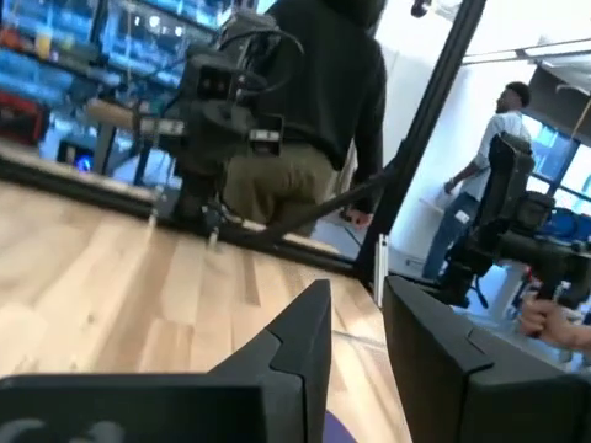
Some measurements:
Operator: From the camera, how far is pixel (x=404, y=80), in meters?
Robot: 3.93 m
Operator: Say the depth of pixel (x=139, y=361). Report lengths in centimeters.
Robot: 38 cm
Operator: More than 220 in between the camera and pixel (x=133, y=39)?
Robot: no
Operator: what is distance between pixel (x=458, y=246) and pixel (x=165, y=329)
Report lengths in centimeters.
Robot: 67 cm
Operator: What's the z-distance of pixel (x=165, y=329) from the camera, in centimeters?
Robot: 44 cm
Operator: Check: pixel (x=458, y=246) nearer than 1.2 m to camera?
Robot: yes
